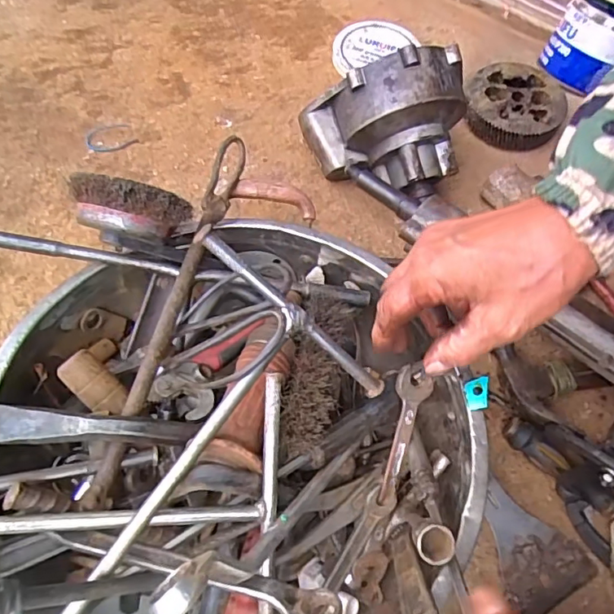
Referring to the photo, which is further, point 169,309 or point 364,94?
point 364,94

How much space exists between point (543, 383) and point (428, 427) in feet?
0.472

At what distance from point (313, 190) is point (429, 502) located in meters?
0.393

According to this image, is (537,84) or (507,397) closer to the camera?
(507,397)

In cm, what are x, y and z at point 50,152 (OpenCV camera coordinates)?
(-30.4, -18.3, 60.6)

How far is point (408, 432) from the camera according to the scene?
355 millimetres

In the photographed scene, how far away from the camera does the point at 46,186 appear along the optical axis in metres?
0.580

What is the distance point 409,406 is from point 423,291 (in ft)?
0.342

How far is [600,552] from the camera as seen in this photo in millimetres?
427

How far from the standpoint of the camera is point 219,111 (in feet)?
2.174

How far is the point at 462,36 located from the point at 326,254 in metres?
0.556

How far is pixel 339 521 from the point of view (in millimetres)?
330

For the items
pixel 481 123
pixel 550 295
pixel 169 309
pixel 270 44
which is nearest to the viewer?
pixel 550 295

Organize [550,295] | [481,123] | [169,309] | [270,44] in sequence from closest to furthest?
[550,295], [169,309], [481,123], [270,44]

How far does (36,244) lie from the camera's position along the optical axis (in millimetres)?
368

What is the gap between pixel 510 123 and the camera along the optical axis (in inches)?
25.03

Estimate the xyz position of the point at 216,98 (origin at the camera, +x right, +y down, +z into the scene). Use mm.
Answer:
(-119, -273, 672)

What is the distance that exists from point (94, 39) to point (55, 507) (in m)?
0.686

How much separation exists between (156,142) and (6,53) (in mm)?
276

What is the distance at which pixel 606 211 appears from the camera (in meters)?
0.254

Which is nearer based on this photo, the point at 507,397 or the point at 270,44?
the point at 507,397

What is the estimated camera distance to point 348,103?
1.724 ft

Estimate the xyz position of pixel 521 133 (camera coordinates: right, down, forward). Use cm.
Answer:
(26.4, -21.4, 63.0)
